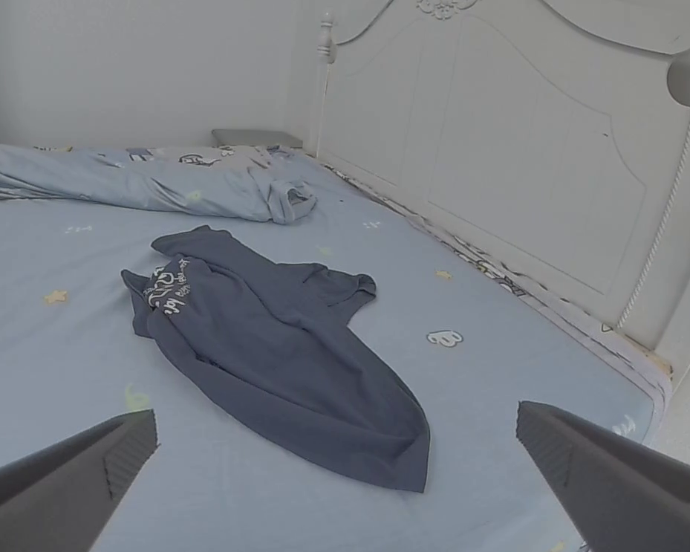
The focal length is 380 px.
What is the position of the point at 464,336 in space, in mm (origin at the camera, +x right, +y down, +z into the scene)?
(165, 85, 527)

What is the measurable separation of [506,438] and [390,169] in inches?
33.56

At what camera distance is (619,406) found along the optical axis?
41.6 cm

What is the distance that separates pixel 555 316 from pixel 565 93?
1.282ft

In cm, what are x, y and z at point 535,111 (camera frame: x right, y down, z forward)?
(36.8, -30.5, 65.2)

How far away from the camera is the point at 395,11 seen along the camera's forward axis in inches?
37.33

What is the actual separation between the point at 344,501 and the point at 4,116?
207.7cm

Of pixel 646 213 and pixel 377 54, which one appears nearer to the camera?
pixel 646 213

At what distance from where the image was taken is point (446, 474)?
324mm

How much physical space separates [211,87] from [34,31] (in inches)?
35.36

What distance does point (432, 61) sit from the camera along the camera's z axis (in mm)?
863

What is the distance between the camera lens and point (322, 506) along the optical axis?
0.28 metres

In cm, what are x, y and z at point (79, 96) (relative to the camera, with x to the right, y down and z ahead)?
(-124.3, -80.6, 143.1)

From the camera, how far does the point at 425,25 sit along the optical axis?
858 mm

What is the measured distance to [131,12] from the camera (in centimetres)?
135.6

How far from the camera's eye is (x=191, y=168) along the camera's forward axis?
79.2cm

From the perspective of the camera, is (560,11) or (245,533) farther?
(560,11)

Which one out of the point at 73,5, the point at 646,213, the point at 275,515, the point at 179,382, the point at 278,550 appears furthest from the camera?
the point at 73,5

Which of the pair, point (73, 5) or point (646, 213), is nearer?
point (646, 213)

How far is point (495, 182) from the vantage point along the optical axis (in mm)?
766

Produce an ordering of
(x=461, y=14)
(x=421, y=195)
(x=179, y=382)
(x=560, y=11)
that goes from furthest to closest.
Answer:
(x=421, y=195), (x=461, y=14), (x=560, y=11), (x=179, y=382)

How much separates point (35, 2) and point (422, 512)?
2.15 m

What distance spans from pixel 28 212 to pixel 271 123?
1494 millimetres
